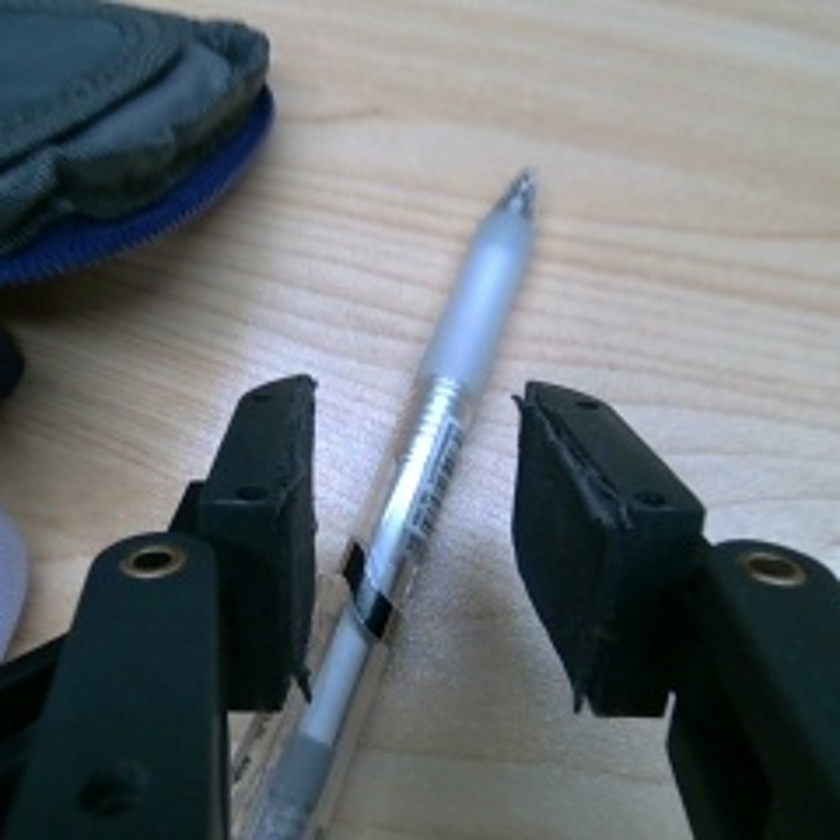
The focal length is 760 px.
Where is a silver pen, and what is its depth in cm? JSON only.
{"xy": [292, 803], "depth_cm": 9.9}
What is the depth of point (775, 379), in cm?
13.6
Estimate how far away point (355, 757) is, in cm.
11.0
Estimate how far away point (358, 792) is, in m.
0.108
